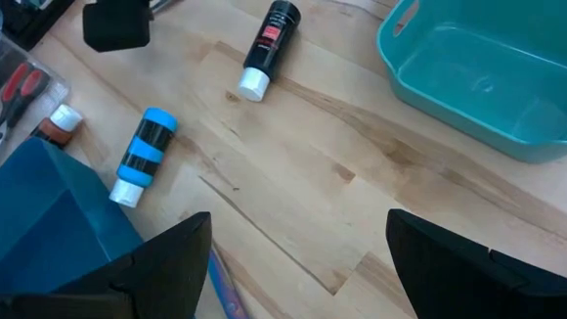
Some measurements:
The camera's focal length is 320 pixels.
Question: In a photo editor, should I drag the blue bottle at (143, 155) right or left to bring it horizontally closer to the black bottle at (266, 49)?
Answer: right

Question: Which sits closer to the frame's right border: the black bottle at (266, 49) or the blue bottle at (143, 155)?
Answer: the black bottle

